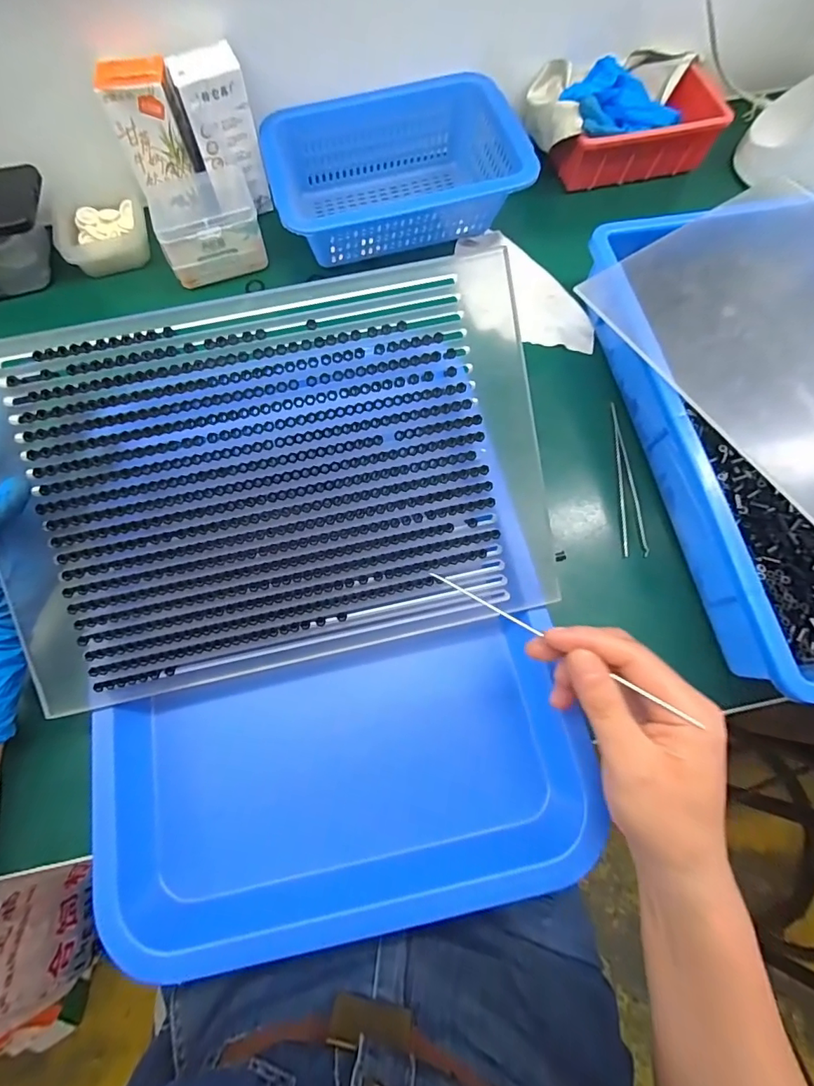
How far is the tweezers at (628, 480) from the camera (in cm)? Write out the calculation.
Edge pixels: (613, 402), (630, 555)
Actual size across the view ~ 12.2 cm
Size in the image = sqrt((630 - 613)**2 + (555 - 402)**2) = 154 px
Focal length ~ 470 px
Depth = focal length * actual size / size in the image = 470 * 12.2 / 154 = 37.2 cm
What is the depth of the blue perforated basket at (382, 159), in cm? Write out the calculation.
Edge pixels: (272, 200), (530, 141)
Actual size across the view ~ 25.6 cm
Size in the image = sqrt((530 - 272)**2 + (200 - 141)**2) = 265 px
Depth = focal length * actual size / size in the image = 470 * 25.6 / 265 = 45.4 cm
